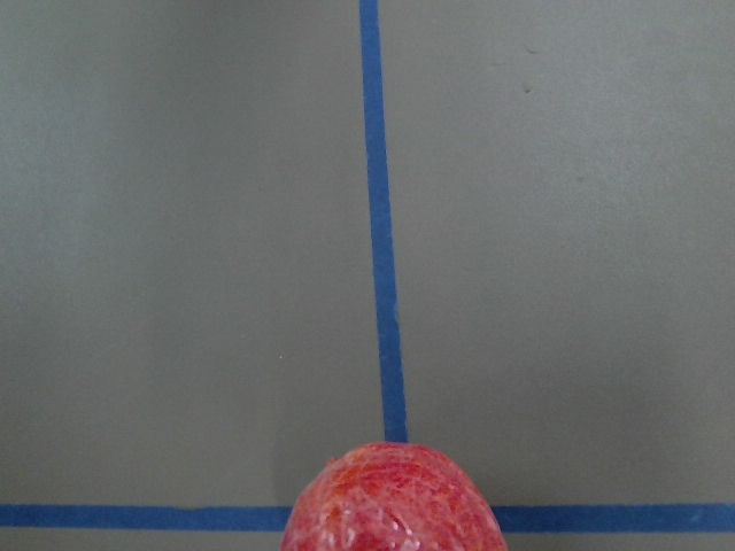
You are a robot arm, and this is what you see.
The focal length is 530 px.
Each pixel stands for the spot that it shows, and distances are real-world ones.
the spot at pixel (93, 246) distance from the spot at pixel (226, 409): 11.9 centimetres
the spot at pixel (492, 88) distance from the spot at pixel (662, 372): 14.8 centimetres
the spot at pixel (37, 108) distance from the spot at pixel (322, 414): 25.3 centimetres
